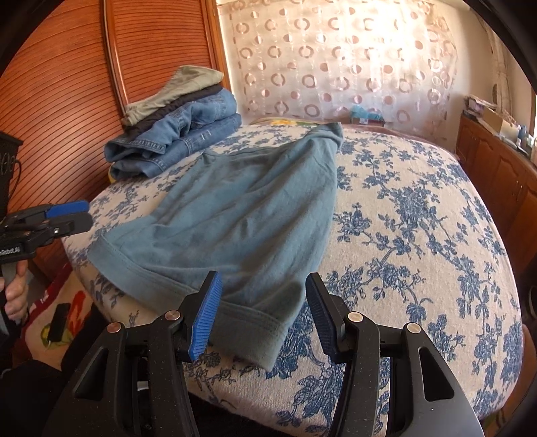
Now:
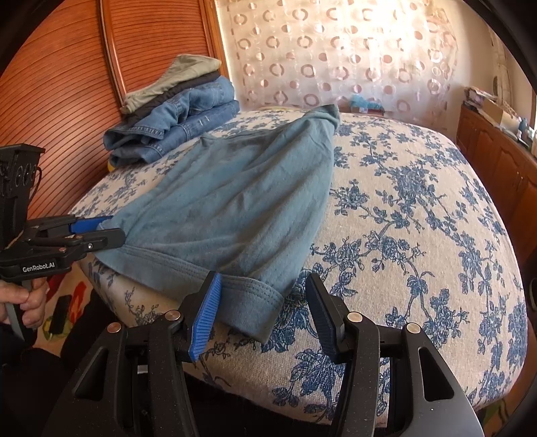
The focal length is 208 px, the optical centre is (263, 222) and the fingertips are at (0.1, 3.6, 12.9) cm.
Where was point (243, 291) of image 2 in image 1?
[249, 322]
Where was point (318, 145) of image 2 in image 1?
[322, 166]
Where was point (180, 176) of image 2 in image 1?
[182, 195]
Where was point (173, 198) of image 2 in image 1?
[175, 219]
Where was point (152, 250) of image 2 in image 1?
[157, 273]
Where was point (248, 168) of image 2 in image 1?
[251, 190]
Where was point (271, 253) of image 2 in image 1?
[275, 285]
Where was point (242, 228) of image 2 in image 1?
[246, 256]
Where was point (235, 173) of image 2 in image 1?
[238, 195]
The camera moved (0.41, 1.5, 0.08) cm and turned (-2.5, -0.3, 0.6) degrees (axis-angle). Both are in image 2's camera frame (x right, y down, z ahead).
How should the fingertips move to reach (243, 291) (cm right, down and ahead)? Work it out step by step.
Match in image 1: (249, 322)
Lens distortion: too large to triangulate
Estimated depth: about 10.9 cm
Right of the camera = (x - centre x) * depth / focal length = (243 - 263) * 10.9 / 208 = -1.0 cm
Down from the camera = (y - centre y) * depth / focal length = (291 - 222) * 10.9 / 208 = 3.6 cm
From the fingertips = (right, down, depth) - fingertips = (-1.0, 3.6, 10.9) - (0.1, 3.6, 12.9) = (-1.1, 0.0, -2.0) cm
Between the fingers? yes
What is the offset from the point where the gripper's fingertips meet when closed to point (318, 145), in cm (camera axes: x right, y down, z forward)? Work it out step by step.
Match in image 1: (322, 166)
Lens distortion: too large to triangulate
Estimated depth: about 22.2 cm
Right of the camera: about 6.4 cm
Down from the camera: about -9.0 cm
From the fingertips = (right, down, depth) - fingertips = (6.4, -9.0, 22.2) - (0.1, 3.6, 12.9) = (6.3, -12.6, 9.3) cm
Between the fingers? no
